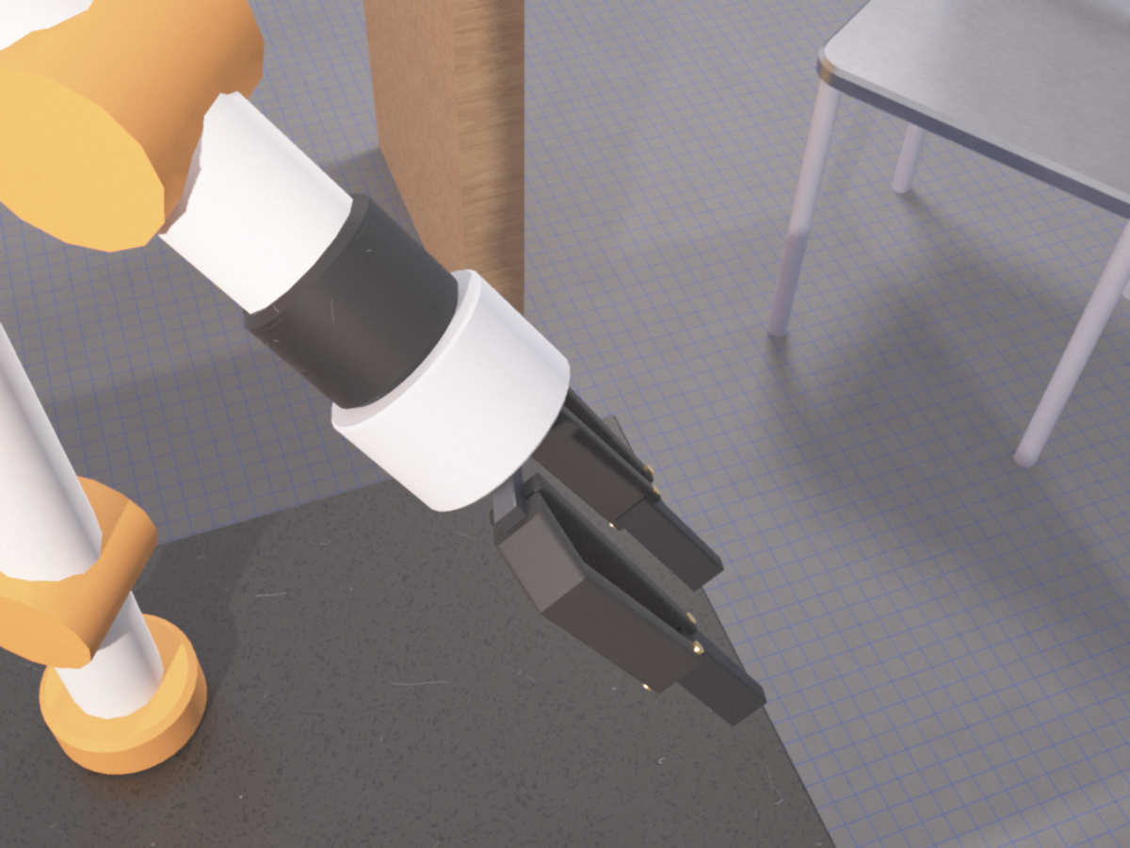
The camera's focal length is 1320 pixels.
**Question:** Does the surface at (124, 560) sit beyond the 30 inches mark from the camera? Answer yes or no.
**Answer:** no

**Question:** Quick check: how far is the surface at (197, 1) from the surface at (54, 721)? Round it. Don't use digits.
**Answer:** eighteen inches

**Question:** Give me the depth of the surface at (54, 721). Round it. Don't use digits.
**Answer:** twenty-seven inches

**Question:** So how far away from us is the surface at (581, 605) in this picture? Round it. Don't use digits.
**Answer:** sixteen inches

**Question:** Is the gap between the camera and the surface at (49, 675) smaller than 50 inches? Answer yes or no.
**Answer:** yes

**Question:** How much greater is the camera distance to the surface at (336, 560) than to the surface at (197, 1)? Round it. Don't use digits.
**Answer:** seventeen inches

